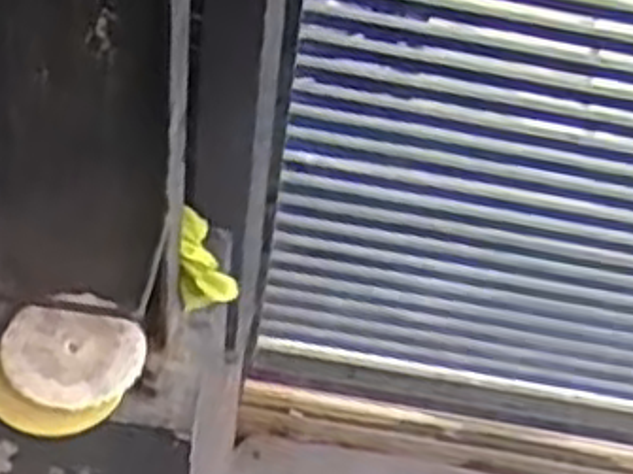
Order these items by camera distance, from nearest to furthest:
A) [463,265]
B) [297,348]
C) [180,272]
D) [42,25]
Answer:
1. [42,25]
2. [180,272]
3. [463,265]
4. [297,348]

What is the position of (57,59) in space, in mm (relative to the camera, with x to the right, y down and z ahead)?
(-253, -174, 1143)

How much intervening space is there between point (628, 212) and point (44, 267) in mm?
1032

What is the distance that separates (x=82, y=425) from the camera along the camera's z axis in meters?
1.264

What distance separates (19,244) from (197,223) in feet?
0.941

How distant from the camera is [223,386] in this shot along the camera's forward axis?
1943mm

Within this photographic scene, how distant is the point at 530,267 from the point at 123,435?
39.19 inches

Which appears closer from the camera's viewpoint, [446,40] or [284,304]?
[446,40]

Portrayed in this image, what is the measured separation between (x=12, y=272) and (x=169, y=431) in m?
0.246

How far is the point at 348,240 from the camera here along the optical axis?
2.135m

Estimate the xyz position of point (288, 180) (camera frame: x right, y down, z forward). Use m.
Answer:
(-0.050, -0.101, 2.068)

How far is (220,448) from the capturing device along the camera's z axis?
197.5 centimetres

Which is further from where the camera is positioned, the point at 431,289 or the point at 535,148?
the point at 431,289

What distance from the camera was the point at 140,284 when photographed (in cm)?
123.8

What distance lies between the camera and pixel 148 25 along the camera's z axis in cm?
110.5

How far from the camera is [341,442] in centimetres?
240.6

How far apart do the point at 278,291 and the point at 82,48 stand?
1.211m

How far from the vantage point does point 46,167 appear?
47.50 inches

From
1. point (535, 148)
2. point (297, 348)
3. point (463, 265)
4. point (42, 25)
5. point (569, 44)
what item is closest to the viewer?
point (42, 25)

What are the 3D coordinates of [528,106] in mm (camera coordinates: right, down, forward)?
(328, -202, 1775)

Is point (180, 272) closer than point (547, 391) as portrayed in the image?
Yes

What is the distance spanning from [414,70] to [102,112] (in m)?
0.726

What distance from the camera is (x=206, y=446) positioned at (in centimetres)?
192.6
